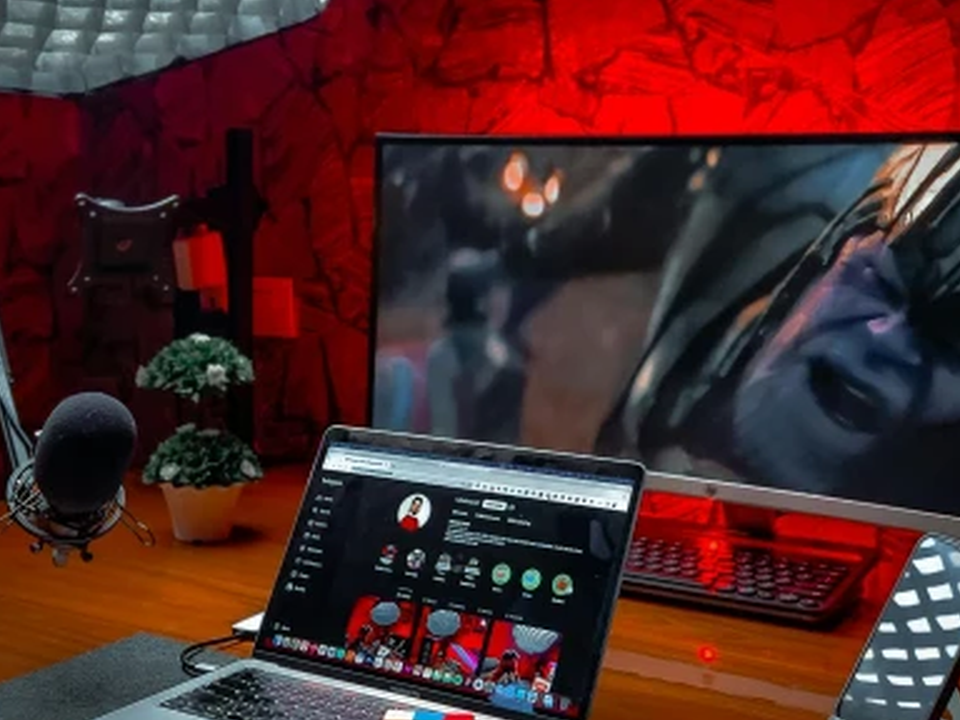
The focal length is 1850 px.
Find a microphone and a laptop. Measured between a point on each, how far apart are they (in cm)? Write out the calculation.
Microphone: at (76, 478), depth: about 135.6 cm
Laptop: at (401, 628), depth: about 130.9 cm
Gap in the image plane: about 26.1 cm
Depth gap = 135.6 - 130.9 = 4.7 cm
Distance = sqrt(gap in the image plane^2 + depth gap^2) = sqrt(26.1^2 + 4.7^2) = 26.5 cm
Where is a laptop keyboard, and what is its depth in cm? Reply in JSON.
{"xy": [323, 716], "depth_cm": 124.4}
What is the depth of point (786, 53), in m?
1.65
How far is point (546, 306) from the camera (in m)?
1.60
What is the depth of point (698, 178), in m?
1.52
